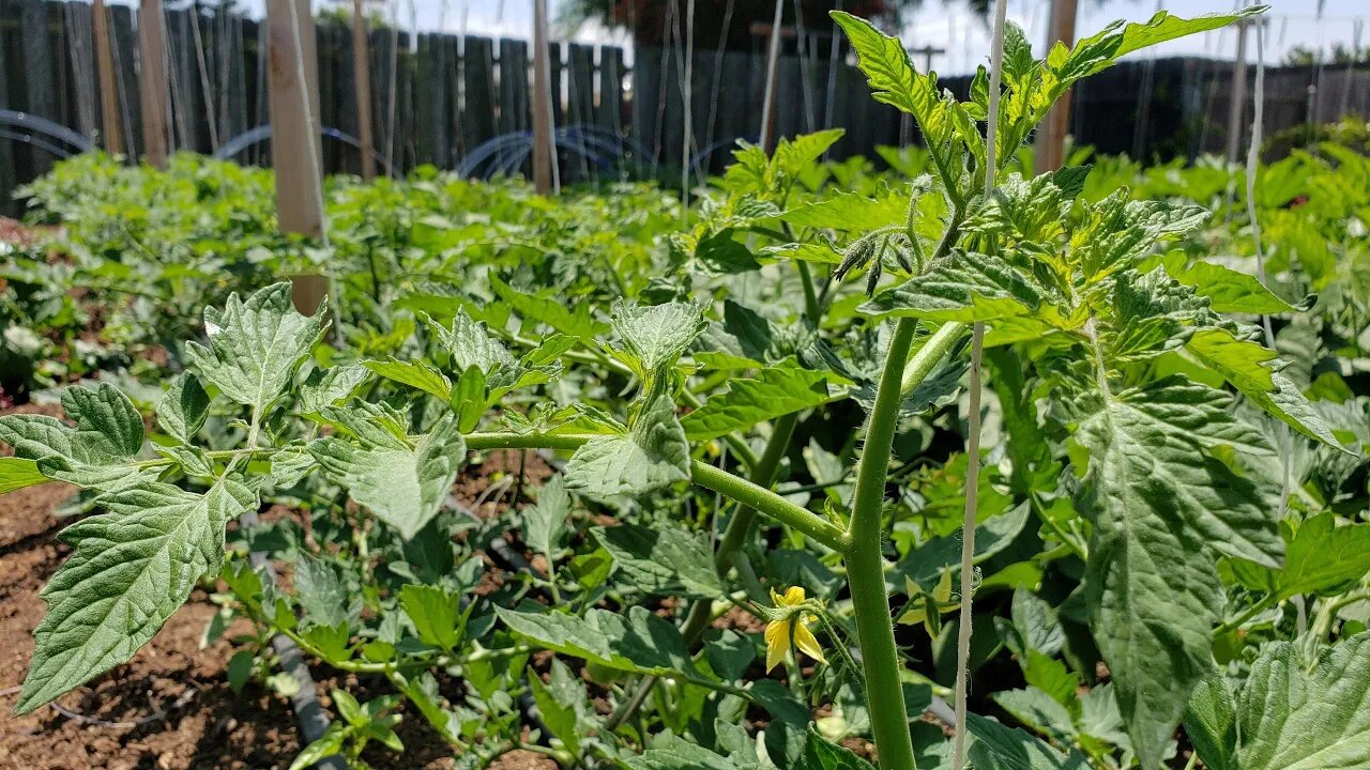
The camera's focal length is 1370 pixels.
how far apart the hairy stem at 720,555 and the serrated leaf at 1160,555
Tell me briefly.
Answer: Around 26.1 cm, point to point.
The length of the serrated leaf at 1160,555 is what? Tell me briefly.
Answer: I'd say 8.4 cm.
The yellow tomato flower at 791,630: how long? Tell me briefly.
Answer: Probably 2.3 cm.
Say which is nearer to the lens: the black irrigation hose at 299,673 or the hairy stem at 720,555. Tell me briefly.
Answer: The hairy stem, I think.
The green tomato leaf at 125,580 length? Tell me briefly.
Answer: Estimated 8.1 cm.
